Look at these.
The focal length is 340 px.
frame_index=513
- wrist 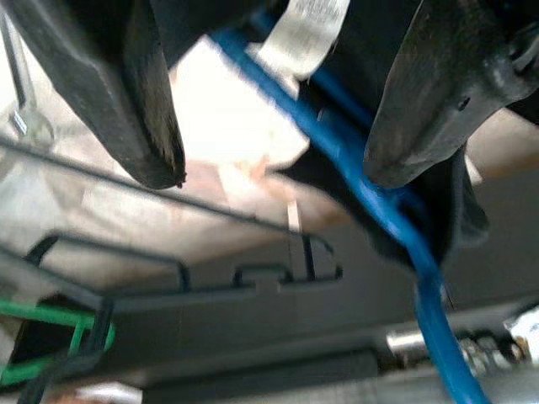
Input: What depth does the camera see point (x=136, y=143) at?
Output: 0.069 m
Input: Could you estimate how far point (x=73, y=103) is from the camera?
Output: 0.064 m
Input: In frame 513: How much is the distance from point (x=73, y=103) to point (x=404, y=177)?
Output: 0.079 m
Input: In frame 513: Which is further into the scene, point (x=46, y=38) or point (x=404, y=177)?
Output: point (x=404, y=177)
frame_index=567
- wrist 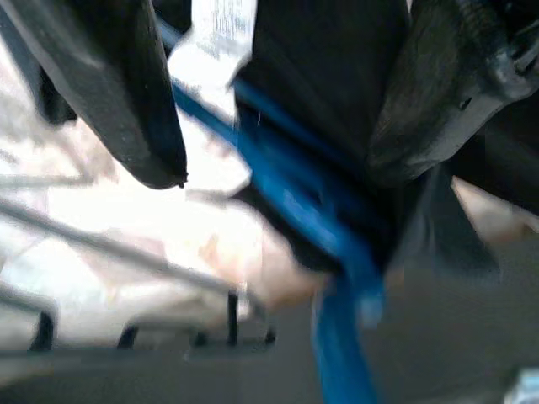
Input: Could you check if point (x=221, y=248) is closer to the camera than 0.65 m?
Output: no
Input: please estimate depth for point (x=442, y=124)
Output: 0.067 m
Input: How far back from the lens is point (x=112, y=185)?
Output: 0.963 m
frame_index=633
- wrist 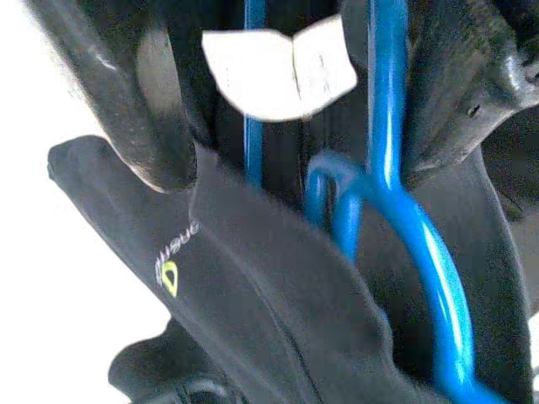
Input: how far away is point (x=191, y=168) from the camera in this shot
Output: 0.100 m
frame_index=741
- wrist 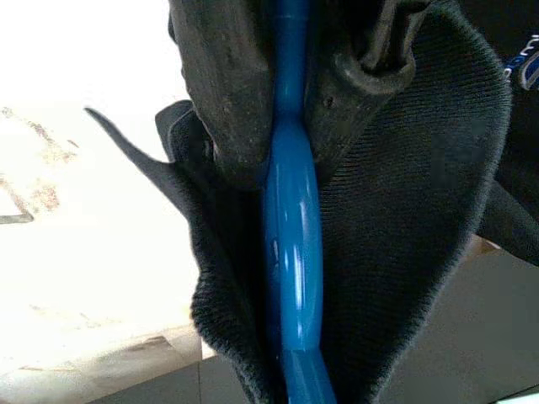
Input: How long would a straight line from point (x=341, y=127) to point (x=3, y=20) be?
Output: 0.868 m
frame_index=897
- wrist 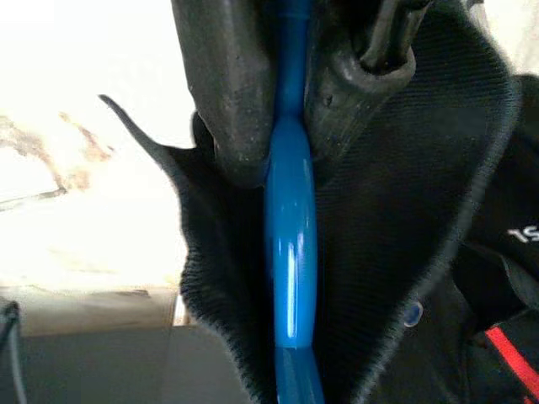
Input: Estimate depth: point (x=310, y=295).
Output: 0.072 m
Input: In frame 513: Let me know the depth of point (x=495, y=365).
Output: 0.929 m
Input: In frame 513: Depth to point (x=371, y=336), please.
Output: 0.854 m
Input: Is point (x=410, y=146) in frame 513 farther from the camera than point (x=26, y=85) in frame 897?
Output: no
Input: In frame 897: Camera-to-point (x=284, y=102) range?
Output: 0.065 m
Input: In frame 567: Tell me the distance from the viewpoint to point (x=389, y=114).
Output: 0.084 m
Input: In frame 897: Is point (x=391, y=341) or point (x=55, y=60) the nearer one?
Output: point (x=391, y=341)
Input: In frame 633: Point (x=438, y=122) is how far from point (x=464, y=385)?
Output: 0.067 m
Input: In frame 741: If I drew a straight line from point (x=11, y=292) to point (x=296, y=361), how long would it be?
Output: 1.204 m
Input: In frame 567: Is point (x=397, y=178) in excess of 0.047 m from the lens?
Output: yes
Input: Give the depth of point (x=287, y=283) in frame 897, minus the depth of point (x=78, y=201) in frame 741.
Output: -0.792 m
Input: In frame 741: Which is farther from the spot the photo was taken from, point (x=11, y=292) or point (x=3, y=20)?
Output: point (x=11, y=292)
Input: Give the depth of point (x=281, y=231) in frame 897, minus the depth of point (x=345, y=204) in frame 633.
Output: -0.029 m
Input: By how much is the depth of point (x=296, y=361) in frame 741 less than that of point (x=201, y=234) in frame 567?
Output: 1.017 m
